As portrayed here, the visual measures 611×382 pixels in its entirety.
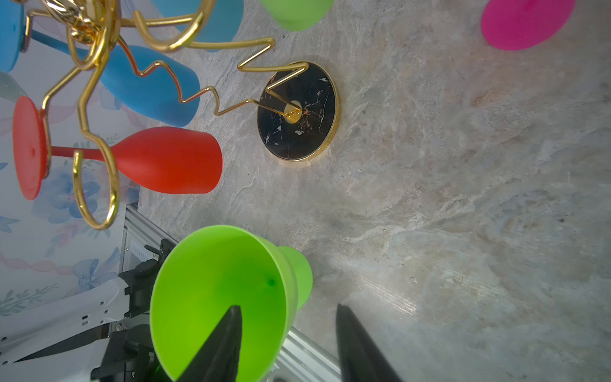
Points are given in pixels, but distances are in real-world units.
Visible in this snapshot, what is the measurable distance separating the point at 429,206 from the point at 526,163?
0.347 ft

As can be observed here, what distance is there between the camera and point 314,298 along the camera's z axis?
39.7cm

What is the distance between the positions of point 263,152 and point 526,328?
0.44m

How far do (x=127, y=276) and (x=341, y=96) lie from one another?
51.7 cm

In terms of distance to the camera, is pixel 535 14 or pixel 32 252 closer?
pixel 535 14

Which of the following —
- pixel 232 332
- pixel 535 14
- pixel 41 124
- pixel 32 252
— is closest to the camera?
pixel 232 332

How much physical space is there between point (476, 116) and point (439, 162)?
63 mm

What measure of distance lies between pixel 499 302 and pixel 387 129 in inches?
9.81

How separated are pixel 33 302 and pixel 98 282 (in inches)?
5.81

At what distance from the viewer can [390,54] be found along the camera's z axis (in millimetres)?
327

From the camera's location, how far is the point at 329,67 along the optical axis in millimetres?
365

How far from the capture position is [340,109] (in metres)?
0.36

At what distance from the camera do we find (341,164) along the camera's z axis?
0.36 meters

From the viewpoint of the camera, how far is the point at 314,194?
38.7cm

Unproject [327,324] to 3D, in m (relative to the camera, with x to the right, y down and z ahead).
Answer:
(0.036, 0.220, 0.388)

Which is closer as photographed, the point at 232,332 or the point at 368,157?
the point at 232,332

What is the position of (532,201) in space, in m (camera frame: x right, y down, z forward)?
(0.259, 0.011, 0.274)

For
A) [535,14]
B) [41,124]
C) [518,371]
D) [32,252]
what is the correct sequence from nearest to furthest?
[41,124] < [535,14] < [518,371] < [32,252]

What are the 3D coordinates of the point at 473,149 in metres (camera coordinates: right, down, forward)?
(0.209, -0.049, 0.294)

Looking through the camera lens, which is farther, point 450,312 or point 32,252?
point 32,252

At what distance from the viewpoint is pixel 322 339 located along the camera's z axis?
394 mm

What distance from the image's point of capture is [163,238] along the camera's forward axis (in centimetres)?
58.6

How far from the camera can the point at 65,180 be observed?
51.2 centimetres
